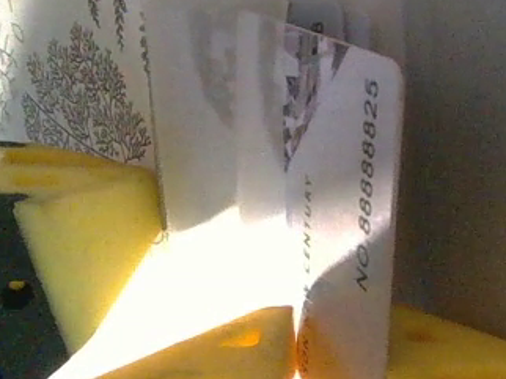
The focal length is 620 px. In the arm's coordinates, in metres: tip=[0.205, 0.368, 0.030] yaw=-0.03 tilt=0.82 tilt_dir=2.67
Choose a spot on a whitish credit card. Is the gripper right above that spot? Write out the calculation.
Whitish credit card: at (349, 197)
Going straight down, the gripper lands at: (332, 335)
Gap right in the image ≈ 0.010 m
Gap up in the image ≈ 0.025 m
Image right, in the arm's axes = (cos(yaw), sin(yaw)) = (cos(-0.03), sin(-0.03)) = (1.000, -0.030)
Image up, in the arm's axes = (-sin(yaw), cos(yaw)) = (0.030, 1.000)
Move = gap right × image right + gap up × image up = 0.010 × (1.000, -0.030) + 0.025 × (0.030, 1.000) = (0.011, 0.025) m
Target = tip + move = (0.205, 0.368) + (0.011, 0.025) = (0.216, 0.393) m
Length of the move = √(0.011² + 0.025²) = 0.027 m
Lined up (within 0.02 m)? 0.027 ≥ 0.02, so no
